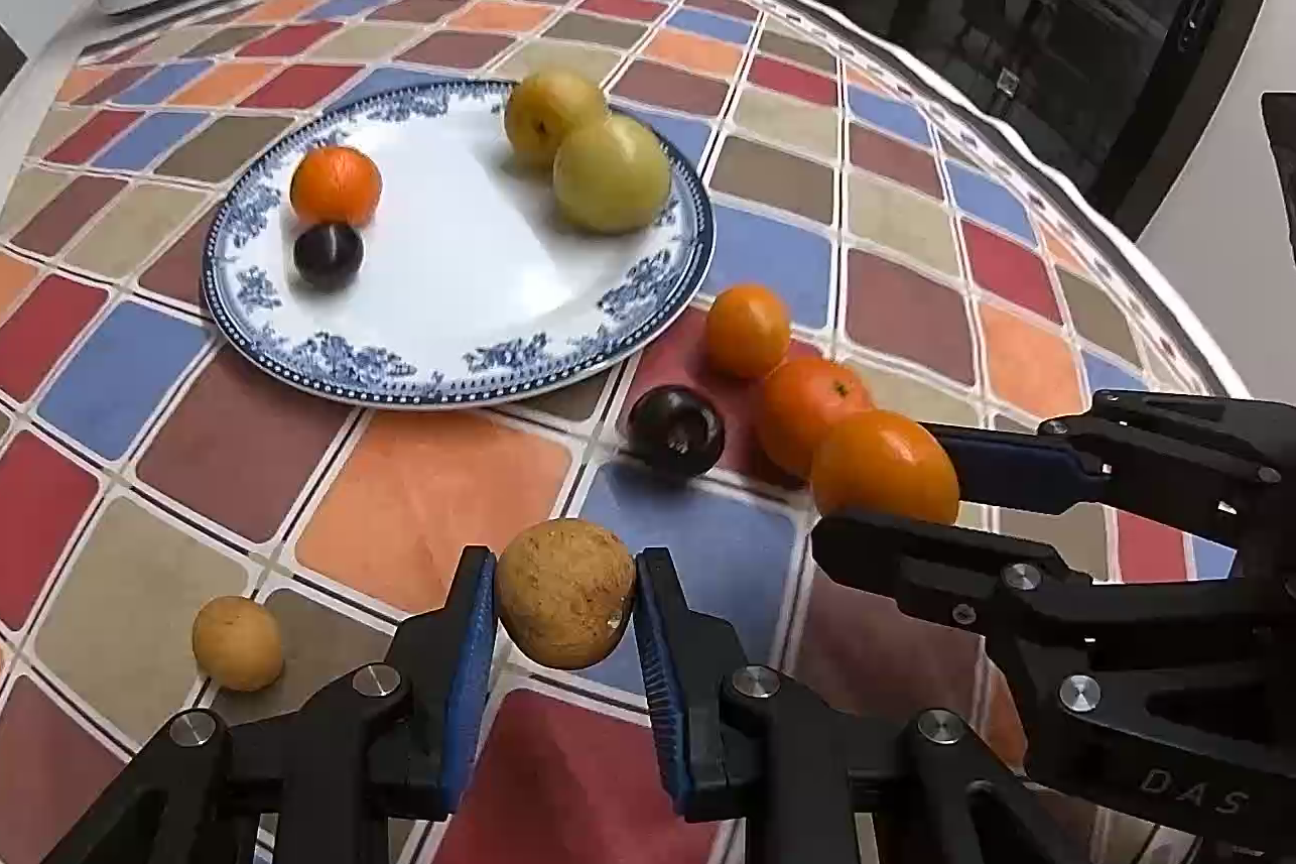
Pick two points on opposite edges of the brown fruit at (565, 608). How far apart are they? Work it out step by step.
Actual size: about 2.8 cm
Edge pixels: (565, 518), (565, 669)
Apparent size = 669 - 518 = 151 px
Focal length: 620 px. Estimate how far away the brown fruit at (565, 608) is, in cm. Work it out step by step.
Distance = focal length * actual size / apparent size = 620 * 2.8 / 151 = 11.5 cm
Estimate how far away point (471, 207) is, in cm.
26.2
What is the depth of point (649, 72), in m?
0.362
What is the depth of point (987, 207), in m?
0.315
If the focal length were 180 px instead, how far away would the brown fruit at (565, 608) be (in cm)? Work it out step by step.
Distance = focal length * actual size / apparent size = 180 * 2.8 / 151 = 3.3 cm
